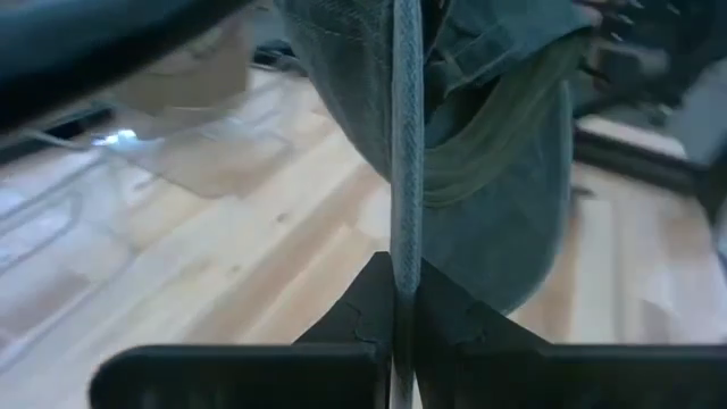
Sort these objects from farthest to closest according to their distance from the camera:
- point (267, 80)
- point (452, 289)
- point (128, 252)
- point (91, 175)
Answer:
point (267, 80) → point (91, 175) → point (128, 252) → point (452, 289)

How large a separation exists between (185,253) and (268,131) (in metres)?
0.232

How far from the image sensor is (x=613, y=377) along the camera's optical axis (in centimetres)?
3.6

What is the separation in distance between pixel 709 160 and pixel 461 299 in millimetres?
580

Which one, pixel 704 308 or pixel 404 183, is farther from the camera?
pixel 704 308

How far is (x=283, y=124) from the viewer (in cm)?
52.5

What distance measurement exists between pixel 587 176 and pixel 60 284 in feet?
1.956

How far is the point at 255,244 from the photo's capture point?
346 mm

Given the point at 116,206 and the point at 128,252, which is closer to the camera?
the point at 128,252

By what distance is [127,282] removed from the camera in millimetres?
300

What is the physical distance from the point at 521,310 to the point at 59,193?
18.26 inches

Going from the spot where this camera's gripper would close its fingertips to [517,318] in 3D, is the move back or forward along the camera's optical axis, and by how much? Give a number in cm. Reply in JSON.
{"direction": "forward", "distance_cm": 20.2}

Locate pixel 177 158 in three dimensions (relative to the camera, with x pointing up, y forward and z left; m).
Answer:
(0.060, 0.438, 0.225)

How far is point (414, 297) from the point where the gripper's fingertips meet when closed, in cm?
2.6

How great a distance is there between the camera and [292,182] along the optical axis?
425 millimetres

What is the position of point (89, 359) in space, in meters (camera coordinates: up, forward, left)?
(-0.104, 0.250, 0.190)

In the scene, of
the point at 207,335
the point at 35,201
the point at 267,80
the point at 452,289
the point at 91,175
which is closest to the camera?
the point at 452,289

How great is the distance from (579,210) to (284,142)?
14.91 inches

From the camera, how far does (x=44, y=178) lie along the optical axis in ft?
1.269

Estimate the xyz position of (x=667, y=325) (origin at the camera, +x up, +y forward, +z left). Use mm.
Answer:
(-103, 321, -266)

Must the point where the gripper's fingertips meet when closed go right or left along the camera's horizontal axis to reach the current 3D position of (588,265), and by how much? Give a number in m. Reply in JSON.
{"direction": "right", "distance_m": 0.215}

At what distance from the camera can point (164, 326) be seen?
274mm

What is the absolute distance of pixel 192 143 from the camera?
465mm

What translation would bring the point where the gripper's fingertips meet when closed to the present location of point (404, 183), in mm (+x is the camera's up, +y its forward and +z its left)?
(25, -25, 1)

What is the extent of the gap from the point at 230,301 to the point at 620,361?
0.300 meters

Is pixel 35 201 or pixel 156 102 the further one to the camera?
pixel 156 102

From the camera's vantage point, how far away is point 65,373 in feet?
0.793
